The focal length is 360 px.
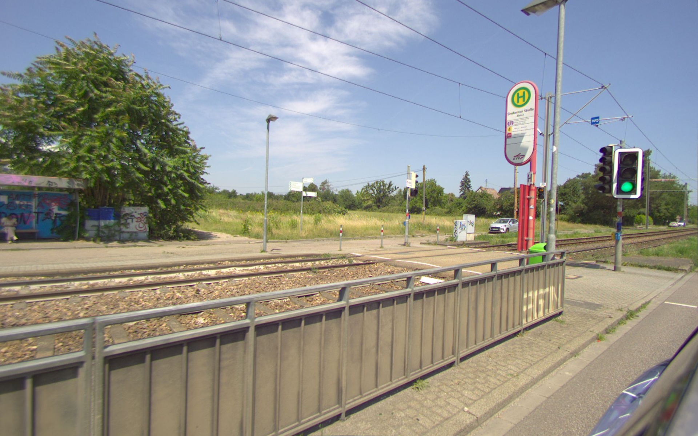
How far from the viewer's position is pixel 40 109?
44.8 feet

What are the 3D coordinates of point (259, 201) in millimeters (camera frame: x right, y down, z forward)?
(-14152, -1978, 60032)

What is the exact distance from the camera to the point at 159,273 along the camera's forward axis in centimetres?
870

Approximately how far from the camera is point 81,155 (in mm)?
13770

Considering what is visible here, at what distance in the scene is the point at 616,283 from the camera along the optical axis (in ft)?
27.8

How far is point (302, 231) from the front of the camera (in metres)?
21.9

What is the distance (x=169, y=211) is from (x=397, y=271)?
1253 cm

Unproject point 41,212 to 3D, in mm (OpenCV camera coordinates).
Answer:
(-12089, -44, 14405)

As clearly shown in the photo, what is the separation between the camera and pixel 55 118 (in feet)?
50.8

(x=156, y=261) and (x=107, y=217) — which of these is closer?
(x=156, y=261)

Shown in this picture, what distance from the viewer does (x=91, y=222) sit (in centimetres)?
1523

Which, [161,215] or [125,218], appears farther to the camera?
[161,215]

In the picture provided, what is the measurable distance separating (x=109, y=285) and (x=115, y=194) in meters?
10.6

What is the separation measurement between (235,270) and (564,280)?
324 inches

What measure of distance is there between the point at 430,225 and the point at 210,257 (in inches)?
871

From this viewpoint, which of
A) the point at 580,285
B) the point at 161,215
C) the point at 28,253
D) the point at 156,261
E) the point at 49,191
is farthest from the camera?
the point at 161,215

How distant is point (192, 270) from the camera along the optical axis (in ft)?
30.1

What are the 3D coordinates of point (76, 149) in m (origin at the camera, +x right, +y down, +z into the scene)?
(-10.71, -2.48, 14.42)

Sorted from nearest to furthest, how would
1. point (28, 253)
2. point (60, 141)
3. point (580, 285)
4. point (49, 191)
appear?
1. point (580, 285)
2. point (28, 253)
3. point (60, 141)
4. point (49, 191)

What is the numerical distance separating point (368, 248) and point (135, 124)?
41.6ft

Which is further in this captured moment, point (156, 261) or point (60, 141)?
point (60, 141)

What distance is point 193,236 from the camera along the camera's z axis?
58.6 ft

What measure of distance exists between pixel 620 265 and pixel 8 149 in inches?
873
